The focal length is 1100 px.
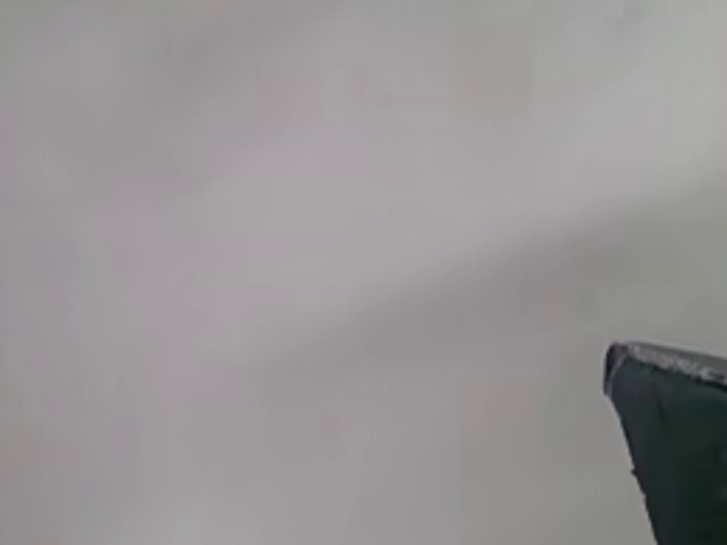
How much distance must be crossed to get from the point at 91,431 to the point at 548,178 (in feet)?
0.395

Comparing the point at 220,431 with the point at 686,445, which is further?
the point at 220,431

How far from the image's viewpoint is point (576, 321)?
246 mm

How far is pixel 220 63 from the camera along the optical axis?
0.289 metres

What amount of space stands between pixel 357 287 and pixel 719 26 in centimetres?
10.4

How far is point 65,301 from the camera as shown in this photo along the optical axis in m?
0.266

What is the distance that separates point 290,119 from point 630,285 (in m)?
0.091

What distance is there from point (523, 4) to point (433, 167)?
0.050m

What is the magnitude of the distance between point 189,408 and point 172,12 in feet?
0.370

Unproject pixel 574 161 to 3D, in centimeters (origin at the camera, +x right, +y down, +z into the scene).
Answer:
(4.7, -2.5, 26.4)

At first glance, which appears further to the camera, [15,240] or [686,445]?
[15,240]

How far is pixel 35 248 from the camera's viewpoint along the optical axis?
27.3cm

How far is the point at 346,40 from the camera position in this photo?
286 mm

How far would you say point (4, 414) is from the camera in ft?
0.837

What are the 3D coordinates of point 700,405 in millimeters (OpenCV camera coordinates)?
(26, 11, 93)

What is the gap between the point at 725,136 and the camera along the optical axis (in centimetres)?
26.1

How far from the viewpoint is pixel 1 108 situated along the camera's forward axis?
0.293m

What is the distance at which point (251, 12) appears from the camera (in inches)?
11.55

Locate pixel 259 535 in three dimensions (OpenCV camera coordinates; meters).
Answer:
(-0.023, 0.057, 0.235)

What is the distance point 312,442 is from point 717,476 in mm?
160

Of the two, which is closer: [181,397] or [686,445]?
[686,445]
